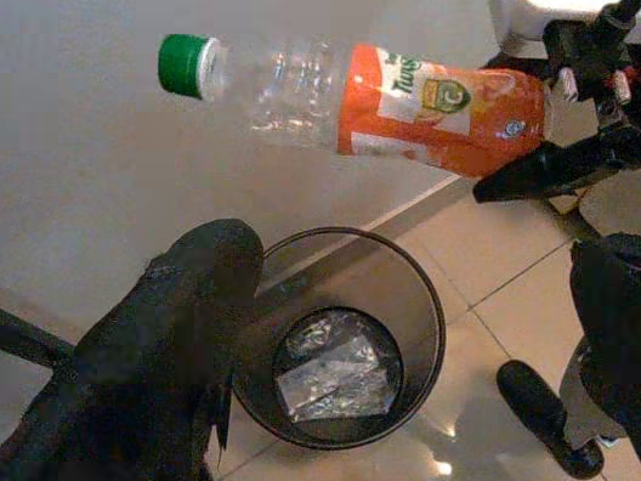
| the orange juice bottle maximum length | 0.18 metres. |
| camera-to-green cap distance | 0.22 metres. |
| the orange juice bottle grip opening | 0.05 metres. |
